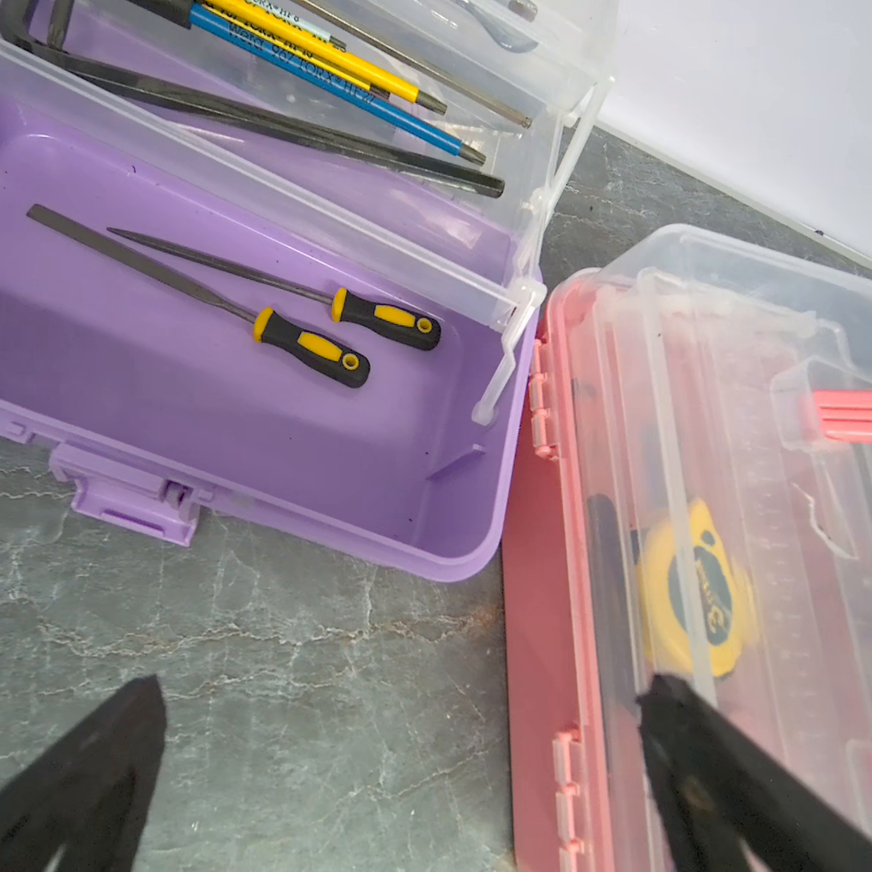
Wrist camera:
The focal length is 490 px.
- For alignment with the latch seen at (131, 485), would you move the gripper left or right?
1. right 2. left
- 2
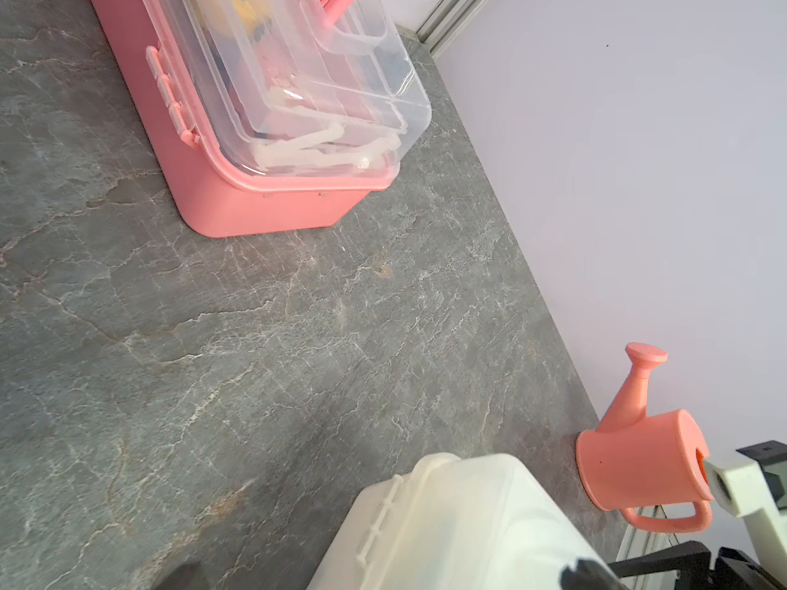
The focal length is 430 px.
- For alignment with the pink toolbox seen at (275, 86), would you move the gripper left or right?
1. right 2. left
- 2
